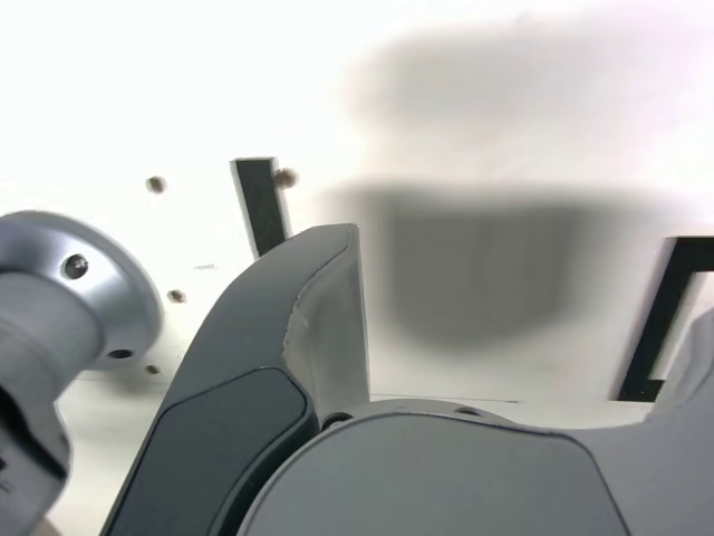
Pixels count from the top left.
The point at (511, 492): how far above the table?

~15.1cm.

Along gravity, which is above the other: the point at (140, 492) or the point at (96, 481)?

The point at (140, 492).

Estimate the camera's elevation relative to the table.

~18.0cm.

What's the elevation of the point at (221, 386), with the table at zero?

~13.4cm.

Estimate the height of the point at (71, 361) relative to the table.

~4.6cm.

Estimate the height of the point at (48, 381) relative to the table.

~6.1cm.

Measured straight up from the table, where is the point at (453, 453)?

~14.6cm.

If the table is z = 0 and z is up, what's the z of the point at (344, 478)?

~15.0cm.

